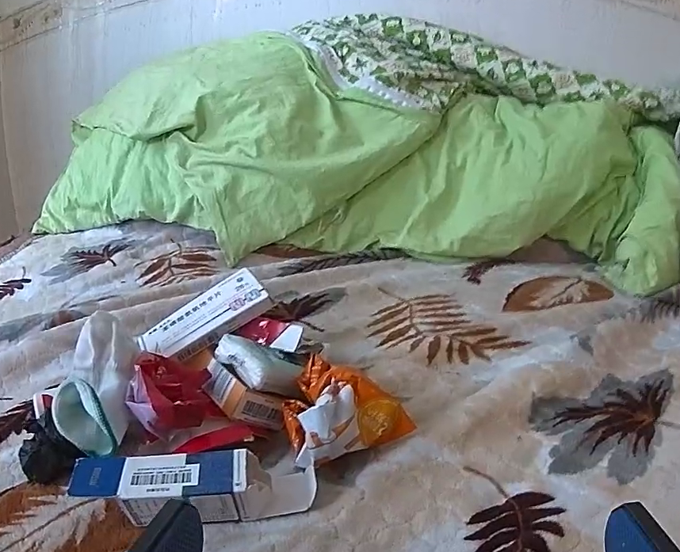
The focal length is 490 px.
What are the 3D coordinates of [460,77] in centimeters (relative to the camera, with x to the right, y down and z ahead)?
(19.0, -34.1, 75.5)

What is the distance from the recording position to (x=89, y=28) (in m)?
0.939

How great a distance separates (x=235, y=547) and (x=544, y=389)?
0.853 feet

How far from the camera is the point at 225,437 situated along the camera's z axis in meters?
0.296

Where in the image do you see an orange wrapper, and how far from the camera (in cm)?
(350, 418), 28.4 cm

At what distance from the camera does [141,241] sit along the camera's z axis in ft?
2.260

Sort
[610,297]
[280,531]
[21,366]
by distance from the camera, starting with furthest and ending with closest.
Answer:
[610,297]
[21,366]
[280,531]

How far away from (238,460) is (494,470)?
0.527 ft

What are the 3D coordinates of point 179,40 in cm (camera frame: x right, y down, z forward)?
(-35.9, -52.4, 94.1)

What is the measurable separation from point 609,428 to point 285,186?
1.592 feet

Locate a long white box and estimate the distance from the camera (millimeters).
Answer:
(208,319), 367 millimeters

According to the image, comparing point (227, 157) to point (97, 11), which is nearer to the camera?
point (227, 157)

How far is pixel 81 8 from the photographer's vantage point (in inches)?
36.23

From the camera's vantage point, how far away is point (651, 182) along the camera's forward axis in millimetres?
584

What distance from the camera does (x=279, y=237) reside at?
2.120ft

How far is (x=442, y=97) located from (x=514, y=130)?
12.0cm

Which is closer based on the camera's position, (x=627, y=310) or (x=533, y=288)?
(x=627, y=310)

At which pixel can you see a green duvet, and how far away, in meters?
(382, 165), 0.660 meters

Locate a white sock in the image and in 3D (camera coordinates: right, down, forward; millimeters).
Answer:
(101, 371), at (-164, 57, 299)

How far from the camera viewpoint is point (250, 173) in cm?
64.3

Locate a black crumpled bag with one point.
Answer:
(45, 454)

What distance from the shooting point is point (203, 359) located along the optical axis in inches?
13.97
